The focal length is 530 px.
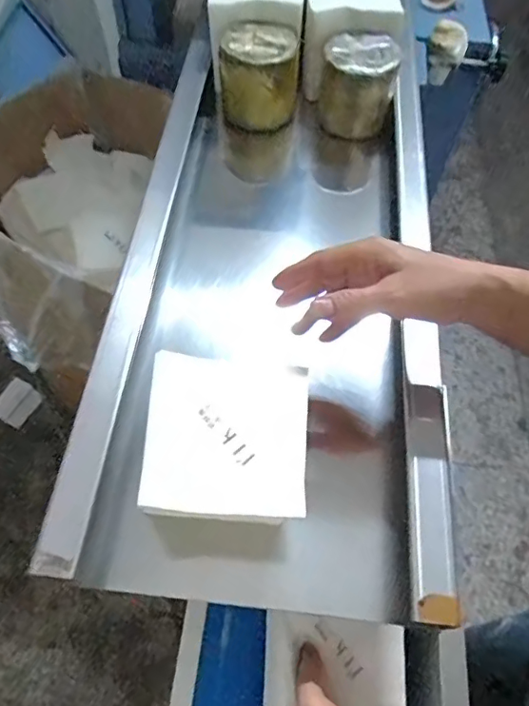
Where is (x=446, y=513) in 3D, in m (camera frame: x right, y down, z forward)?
(0.142, 0.125, 0.416)

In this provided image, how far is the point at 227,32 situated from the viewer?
2.147ft

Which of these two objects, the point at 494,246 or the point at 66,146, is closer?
the point at 66,146

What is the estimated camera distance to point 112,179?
3.607ft

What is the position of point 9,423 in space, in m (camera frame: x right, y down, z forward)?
(-0.702, 0.195, 1.468)

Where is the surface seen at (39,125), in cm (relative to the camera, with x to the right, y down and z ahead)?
(-44.4, -44.9, 105.0)

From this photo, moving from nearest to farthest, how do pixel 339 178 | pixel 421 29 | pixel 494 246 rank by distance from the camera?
pixel 339 178
pixel 421 29
pixel 494 246

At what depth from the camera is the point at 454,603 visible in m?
0.376

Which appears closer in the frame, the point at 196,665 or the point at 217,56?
the point at 196,665

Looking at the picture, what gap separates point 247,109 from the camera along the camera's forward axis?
68.4 cm

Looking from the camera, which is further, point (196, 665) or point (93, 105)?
point (93, 105)

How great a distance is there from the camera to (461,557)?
1.311m

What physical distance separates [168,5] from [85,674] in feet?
4.766

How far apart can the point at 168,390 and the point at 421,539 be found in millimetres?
221

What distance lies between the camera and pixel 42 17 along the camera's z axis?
5.310ft

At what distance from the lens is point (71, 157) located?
3.570ft

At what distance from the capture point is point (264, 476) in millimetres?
378

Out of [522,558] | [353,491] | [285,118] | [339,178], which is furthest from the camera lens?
[522,558]

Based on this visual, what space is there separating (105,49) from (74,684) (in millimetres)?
1824

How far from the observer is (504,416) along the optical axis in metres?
1.508

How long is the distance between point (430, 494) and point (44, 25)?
72.20 inches

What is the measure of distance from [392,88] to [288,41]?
139 mm

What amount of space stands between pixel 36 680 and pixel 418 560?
1141 mm
